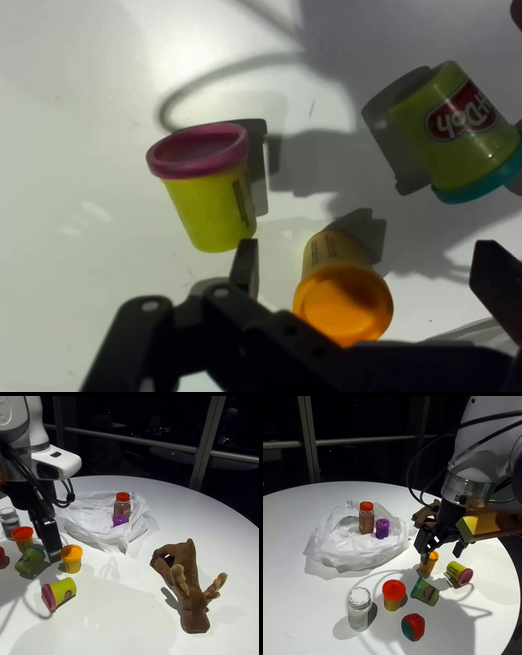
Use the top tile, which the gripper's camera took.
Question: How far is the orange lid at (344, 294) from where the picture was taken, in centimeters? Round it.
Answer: about 20 centimeters

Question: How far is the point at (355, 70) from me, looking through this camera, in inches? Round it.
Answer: about 8 inches

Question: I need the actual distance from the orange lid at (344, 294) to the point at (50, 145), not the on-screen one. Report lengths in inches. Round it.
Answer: about 7 inches

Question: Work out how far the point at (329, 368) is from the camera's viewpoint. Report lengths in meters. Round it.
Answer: about 0.08 meters

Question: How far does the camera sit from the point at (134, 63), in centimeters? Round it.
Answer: about 21 centimeters

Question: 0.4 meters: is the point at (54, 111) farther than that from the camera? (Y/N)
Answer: N

